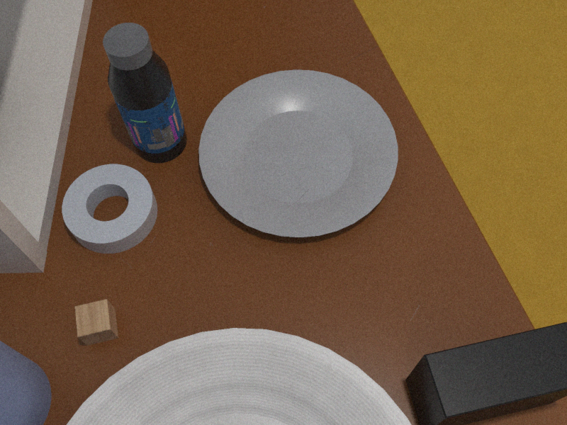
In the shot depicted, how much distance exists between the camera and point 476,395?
0.342m

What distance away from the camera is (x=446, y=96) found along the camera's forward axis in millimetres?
1428

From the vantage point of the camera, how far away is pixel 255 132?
0.505 metres

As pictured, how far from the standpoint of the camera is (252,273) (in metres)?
0.452

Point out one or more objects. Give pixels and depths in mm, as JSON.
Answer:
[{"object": "plate", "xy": [298, 153], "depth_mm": 495}]

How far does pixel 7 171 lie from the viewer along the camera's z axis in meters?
0.477

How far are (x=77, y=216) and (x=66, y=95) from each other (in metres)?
0.118

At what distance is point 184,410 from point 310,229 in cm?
15.4

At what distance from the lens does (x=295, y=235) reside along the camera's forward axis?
0.449 metres

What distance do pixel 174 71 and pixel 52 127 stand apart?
116 mm

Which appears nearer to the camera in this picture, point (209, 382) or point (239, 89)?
point (209, 382)

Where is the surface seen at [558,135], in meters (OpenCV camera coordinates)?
(0.620, -0.173, 1.373)

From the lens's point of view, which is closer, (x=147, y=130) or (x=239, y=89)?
(x=147, y=130)

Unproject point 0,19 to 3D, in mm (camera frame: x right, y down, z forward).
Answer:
(-256, -175, 551)

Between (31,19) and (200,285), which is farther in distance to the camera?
(31,19)

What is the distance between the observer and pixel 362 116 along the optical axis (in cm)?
50.2

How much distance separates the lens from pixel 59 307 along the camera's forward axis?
44.2 centimetres

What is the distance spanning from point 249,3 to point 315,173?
200mm
